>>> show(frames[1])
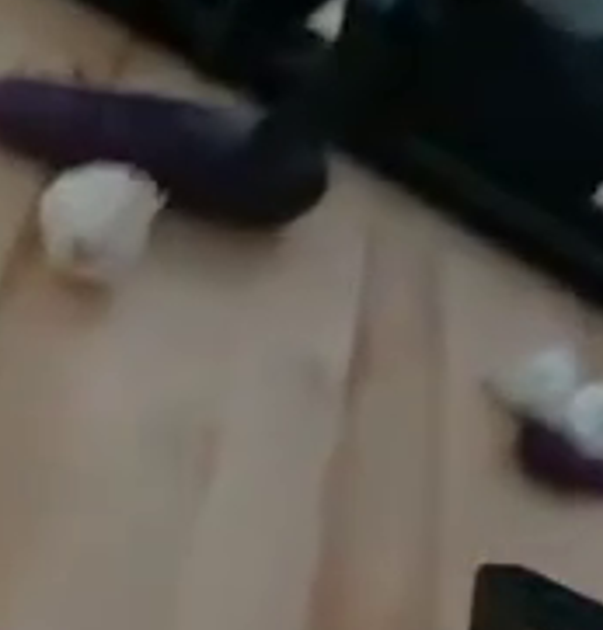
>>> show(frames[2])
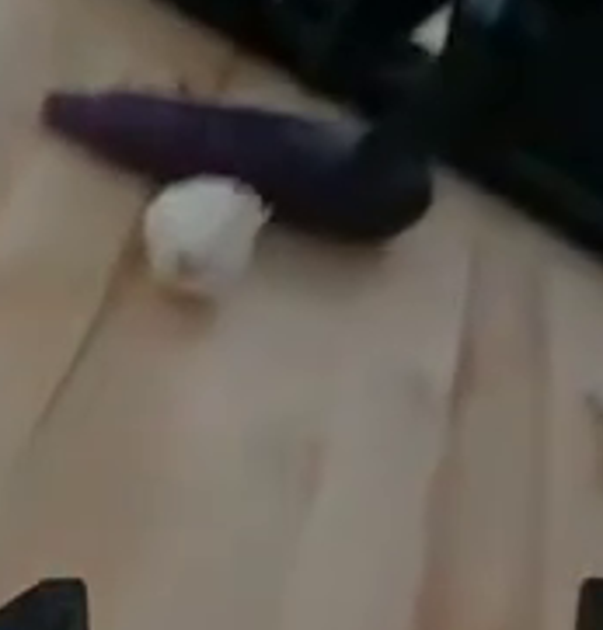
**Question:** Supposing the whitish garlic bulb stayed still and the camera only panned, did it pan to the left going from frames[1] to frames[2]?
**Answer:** yes

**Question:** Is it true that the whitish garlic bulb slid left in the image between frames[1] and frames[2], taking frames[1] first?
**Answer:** no

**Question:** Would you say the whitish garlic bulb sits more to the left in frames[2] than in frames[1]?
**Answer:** no

